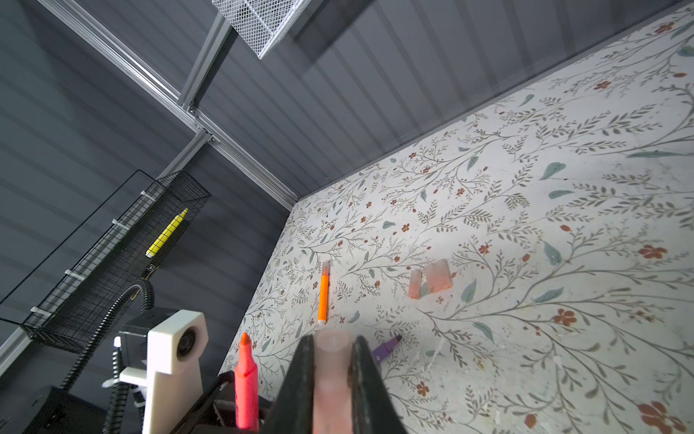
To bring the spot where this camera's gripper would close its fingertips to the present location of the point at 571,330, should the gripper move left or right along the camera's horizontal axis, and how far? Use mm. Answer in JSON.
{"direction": "right", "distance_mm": 223}

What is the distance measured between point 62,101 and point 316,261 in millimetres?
710

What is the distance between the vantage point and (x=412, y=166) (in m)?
0.541

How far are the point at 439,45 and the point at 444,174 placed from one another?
0.236m

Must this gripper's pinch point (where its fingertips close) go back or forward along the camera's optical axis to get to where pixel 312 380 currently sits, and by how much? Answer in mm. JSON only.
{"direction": "back", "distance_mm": 27}

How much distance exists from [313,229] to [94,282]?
1.671 feet

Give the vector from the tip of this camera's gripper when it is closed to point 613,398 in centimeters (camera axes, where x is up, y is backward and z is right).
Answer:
(-8.6, -9.6, 21.9)

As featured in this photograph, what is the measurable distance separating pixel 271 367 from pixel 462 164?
0.522m

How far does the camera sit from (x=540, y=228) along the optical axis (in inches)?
11.51

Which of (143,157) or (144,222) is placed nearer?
(144,222)

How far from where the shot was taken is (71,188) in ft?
1.826

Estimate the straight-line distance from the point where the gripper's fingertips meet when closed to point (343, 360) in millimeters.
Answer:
18

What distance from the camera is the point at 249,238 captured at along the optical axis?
0.828 meters

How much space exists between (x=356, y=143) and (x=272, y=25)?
349 mm

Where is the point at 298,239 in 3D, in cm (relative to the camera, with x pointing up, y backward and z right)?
(-7.7, -73.4, -10.8)

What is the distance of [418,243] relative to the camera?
40.7 centimetres

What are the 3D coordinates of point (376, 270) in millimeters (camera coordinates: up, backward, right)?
(-100, -442, 76)

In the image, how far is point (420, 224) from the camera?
429 millimetres

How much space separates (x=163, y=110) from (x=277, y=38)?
0.522 metres

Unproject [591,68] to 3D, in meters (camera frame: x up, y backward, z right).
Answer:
(0.202, -0.365, 0.387)

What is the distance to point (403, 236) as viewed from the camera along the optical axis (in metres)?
0.442

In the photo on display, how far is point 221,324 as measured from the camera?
70.3 centimetres

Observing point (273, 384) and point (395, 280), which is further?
point (273, 384)

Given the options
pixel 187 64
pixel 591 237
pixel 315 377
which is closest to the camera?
pixel 315 377

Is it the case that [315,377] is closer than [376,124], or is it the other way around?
[315,377]

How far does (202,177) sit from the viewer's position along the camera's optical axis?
76.8cm

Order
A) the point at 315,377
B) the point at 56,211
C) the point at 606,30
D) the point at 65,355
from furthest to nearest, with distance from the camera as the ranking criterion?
the point at 56,211, the point at 65,355, the point at 606,30, the point at 315,377
